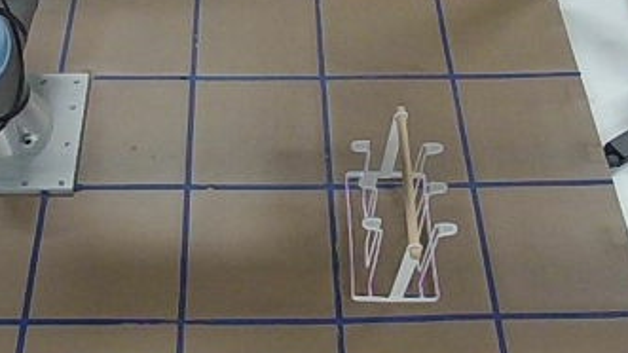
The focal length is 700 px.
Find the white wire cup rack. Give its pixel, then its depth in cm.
(391, 234), 112.6 cm
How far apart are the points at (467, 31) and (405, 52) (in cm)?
13.7
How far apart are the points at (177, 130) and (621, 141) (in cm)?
80.9
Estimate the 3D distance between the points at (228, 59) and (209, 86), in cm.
7.1
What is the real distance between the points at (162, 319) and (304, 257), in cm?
24.3
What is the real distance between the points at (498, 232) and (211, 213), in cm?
46.6
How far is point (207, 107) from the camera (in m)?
1.263
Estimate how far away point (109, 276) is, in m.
1.100
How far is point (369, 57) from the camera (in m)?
1.315
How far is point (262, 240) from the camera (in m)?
1.129
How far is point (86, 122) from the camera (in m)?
1.244
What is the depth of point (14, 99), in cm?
110.9
